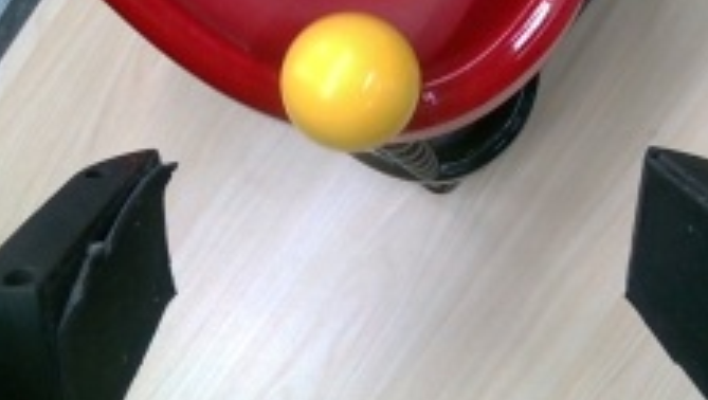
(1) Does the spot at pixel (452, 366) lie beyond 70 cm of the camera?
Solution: No.
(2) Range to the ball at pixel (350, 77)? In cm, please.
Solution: 14.5 cm.
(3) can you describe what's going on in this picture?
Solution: a gripper's two dark jaws are open over a pale wood-grain surface. near the top there's a shiny rounded object with a smooth yellow ball at its edge, and something black and glossy sits partly underneath.
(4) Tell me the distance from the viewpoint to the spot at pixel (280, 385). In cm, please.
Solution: 50.5 cm.
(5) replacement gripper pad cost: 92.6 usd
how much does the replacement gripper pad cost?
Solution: 92.6 usd
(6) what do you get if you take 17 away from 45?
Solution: 45 minus 17 is 28.
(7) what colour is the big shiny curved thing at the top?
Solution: it's a deep red.
